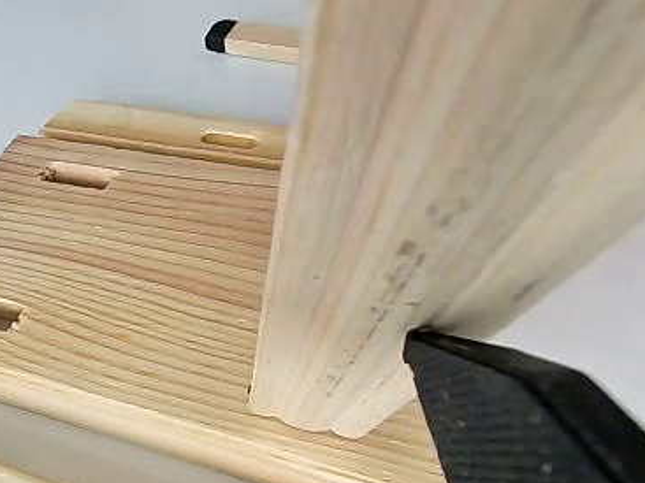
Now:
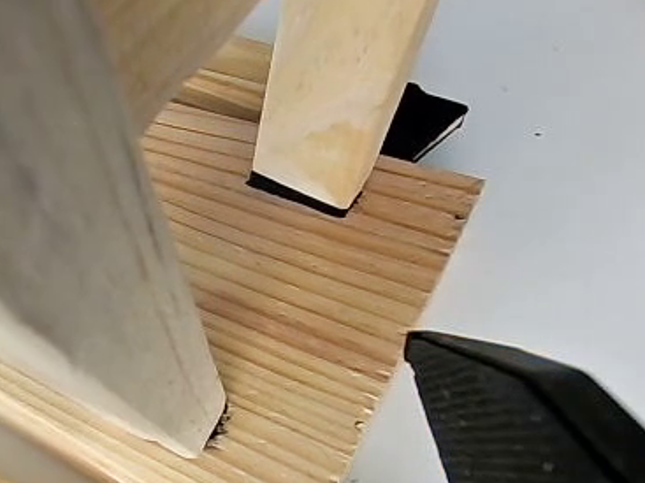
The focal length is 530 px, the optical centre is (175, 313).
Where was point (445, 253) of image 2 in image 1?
hidden
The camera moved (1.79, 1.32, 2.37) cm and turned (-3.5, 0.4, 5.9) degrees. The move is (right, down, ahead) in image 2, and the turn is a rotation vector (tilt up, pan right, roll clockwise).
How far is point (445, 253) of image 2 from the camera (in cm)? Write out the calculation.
In image 1: hidden, so can't triangulate
Depth ≈ 15.5 cm
